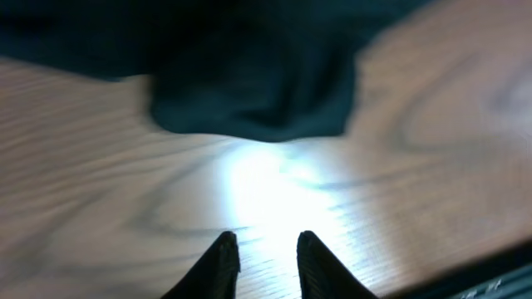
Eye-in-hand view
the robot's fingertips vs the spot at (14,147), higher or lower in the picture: Lower.
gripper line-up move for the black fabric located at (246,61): 0.01 meters to the left and 0.05 meters up.
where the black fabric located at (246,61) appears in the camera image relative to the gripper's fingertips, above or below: Above.
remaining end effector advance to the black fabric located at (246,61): 0.12 meters.
